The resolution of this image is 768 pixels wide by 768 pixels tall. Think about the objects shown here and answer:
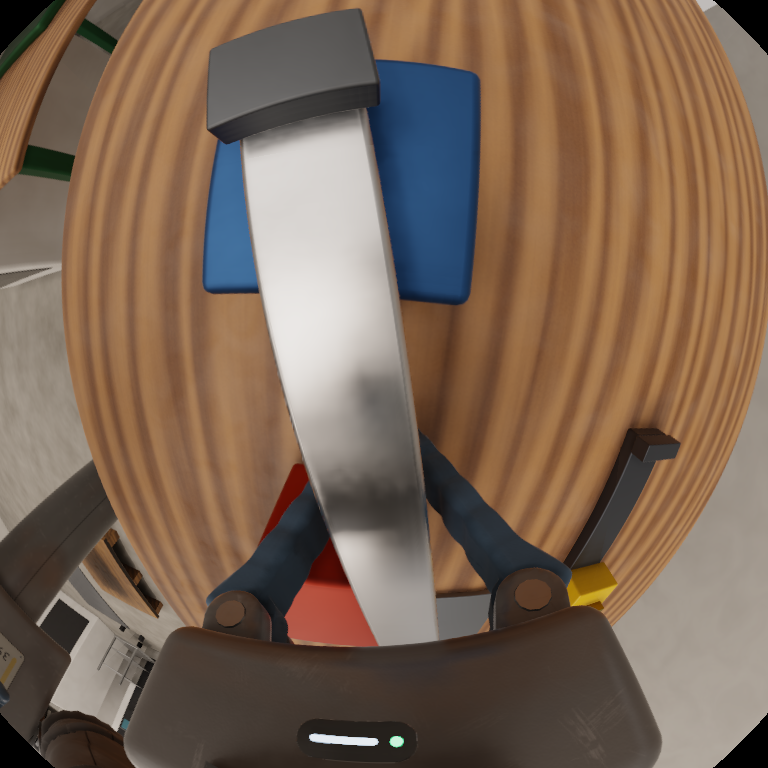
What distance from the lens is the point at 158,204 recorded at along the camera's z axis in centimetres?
14.7

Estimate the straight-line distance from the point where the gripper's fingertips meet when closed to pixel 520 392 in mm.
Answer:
98

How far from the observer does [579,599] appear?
208 mm

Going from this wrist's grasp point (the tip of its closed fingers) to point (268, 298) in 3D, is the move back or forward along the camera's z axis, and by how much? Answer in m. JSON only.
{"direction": "back", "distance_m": 0.114}

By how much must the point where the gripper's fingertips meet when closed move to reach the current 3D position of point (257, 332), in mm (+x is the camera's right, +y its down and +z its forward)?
(-79, -62, 5)

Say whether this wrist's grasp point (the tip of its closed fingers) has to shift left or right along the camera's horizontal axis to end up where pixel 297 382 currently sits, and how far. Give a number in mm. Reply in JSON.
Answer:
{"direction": "left", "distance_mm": 19}

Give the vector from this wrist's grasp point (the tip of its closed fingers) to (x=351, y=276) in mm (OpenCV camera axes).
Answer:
(-6, -52, -115)

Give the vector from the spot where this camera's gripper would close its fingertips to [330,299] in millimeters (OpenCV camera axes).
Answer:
(-10, -47, -114)

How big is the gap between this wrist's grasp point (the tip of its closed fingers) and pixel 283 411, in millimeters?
72

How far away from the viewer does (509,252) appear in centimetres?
16.4

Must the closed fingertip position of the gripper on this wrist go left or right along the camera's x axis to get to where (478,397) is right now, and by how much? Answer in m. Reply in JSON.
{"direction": "right", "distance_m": 0.063}

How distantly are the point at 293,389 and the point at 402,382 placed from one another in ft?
0.080

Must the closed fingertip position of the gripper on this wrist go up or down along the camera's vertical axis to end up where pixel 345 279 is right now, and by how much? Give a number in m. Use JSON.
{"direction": "up", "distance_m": 0.051}

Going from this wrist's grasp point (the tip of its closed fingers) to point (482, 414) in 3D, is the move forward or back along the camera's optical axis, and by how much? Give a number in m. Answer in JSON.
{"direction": "forward", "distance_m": 0.024}

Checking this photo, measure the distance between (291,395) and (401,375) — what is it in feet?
0.083

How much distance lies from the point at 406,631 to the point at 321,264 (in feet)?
0.467

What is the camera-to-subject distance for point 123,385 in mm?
190

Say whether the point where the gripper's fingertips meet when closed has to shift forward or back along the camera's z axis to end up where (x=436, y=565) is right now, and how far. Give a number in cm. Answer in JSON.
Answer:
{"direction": "forward", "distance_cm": 7.4}

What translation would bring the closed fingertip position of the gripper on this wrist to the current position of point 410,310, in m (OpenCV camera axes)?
(0.016, -0.073, 0.002)

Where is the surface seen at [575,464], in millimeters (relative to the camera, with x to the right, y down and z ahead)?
(160, 67, 214)
